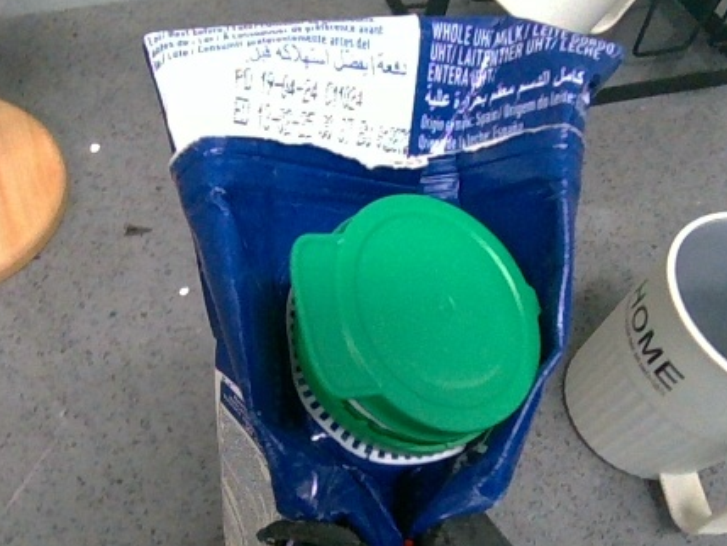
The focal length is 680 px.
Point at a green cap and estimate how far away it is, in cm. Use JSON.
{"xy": [414, 333], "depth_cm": 7.7}
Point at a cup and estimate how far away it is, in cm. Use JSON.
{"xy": [719, 392], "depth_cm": 23.3}
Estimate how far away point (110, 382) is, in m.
0.303
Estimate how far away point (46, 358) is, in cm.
30.5
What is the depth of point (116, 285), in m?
0.328
